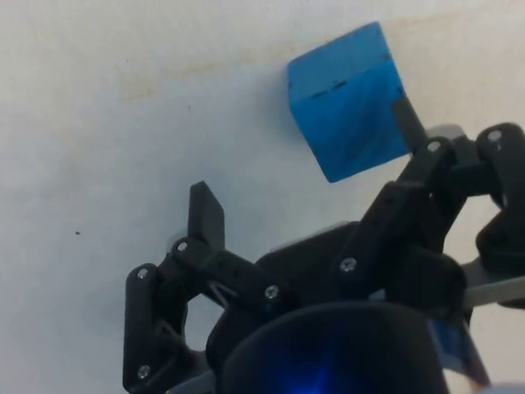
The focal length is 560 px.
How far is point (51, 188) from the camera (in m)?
0.360
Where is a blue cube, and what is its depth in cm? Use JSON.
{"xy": [350, 100], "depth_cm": 25.0}
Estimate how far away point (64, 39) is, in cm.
29.9
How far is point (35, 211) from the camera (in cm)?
37.2
